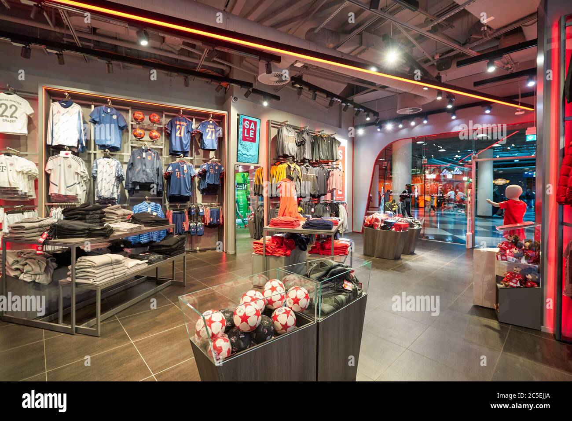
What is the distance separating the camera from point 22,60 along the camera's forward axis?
436 centimetres

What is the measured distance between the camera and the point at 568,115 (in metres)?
2.48

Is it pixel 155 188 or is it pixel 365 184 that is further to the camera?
pixel 365 184

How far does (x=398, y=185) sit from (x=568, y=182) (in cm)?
631

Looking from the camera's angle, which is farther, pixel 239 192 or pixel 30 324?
pixel 239 192

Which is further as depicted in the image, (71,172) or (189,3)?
(71,172)

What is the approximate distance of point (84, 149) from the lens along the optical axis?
461 centimetres

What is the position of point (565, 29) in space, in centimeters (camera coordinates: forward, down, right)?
(241, -171, 264)

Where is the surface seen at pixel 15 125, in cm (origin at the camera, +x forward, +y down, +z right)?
(408, -136, -433)

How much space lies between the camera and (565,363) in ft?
6.70

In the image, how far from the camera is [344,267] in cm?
181

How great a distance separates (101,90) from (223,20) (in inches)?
116

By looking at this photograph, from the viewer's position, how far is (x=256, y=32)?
13.3 ft

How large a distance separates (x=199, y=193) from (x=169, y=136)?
136 cm

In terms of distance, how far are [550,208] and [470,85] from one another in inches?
236

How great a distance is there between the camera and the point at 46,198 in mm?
4328

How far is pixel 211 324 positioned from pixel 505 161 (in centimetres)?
842

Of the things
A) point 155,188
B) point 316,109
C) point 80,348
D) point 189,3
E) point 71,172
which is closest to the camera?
point 80,348

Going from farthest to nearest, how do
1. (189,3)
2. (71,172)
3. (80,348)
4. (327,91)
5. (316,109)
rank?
(316,109), (327,91), (71,172), (189,3), (80,348)

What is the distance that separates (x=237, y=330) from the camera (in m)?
1.20

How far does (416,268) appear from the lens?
15.4ft

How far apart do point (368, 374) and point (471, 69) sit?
720 centimetres

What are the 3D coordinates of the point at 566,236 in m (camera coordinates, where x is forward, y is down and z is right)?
(2.48, 0.26, 2.73)
